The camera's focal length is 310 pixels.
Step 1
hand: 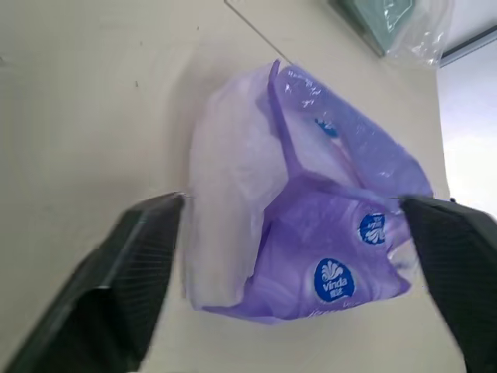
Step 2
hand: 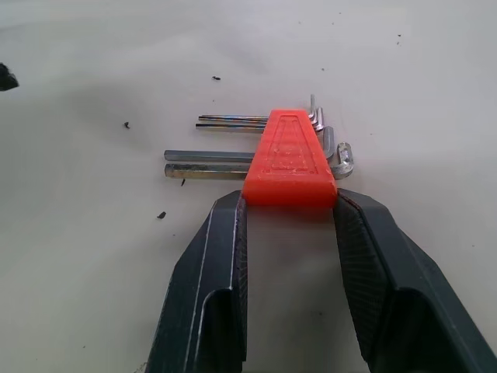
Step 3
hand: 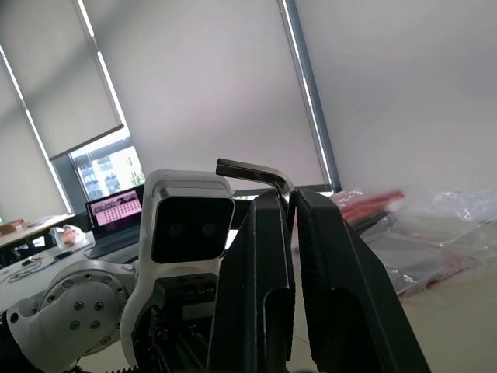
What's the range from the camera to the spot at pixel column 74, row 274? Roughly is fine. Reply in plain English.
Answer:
Estimated at 0.21 m.
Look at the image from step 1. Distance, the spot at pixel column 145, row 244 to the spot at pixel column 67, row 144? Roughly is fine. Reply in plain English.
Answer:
About 0.06 m.
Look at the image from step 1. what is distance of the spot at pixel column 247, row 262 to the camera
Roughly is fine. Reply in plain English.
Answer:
About 0.10 m.
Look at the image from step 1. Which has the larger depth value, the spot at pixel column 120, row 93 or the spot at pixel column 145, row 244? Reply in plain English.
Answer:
I think the spot at pixel column 120, row 93.
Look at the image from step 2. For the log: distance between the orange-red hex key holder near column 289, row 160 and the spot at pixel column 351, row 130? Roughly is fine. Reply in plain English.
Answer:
It's about 0.04 m.
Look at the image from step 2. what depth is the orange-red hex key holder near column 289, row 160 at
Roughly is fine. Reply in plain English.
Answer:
It's 0.10 m away.
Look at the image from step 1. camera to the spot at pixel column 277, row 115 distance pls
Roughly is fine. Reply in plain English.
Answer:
I'd estimate 0.11 m.
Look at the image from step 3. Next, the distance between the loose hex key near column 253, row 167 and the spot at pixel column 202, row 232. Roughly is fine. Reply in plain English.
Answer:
Just about 0.07 m.
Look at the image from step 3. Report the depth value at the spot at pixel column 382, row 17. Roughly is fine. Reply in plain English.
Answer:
About 0.69 m.
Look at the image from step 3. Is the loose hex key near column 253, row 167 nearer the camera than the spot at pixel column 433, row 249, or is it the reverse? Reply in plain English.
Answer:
That would be the loose hex key near column 253, row 167.
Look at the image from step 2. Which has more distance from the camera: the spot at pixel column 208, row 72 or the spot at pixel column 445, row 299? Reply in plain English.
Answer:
Probably the spot at pixel column 208, row 72.
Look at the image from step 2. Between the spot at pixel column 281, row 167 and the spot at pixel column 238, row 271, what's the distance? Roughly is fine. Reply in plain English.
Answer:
The distance is about 0.04 m.
